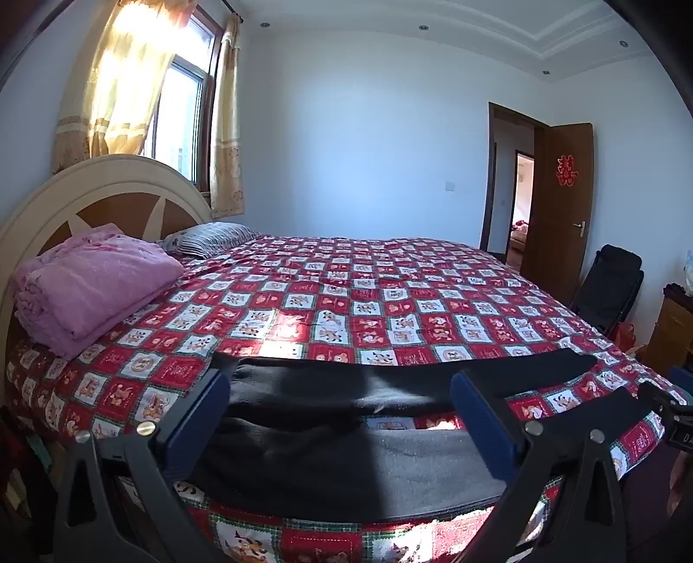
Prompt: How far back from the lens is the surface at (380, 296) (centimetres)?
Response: 82.0 centimetres

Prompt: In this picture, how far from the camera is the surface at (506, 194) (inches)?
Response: 143.6 inches

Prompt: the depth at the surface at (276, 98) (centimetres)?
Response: 197.6 centimetres

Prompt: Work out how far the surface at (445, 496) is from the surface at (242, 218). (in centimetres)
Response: 208.4 centimetres

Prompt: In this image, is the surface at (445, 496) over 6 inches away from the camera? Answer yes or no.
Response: yes

